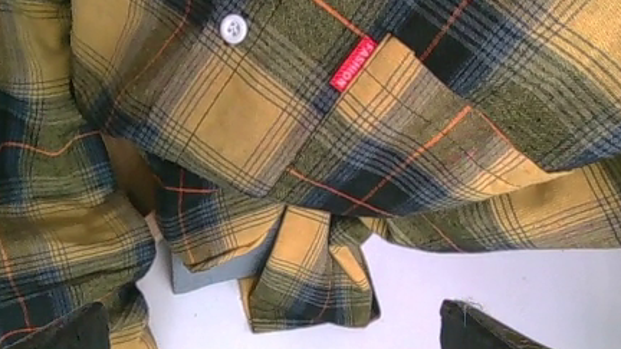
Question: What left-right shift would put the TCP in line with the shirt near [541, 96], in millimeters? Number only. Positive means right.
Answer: +103

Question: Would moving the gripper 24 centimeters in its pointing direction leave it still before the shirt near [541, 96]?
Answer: No.

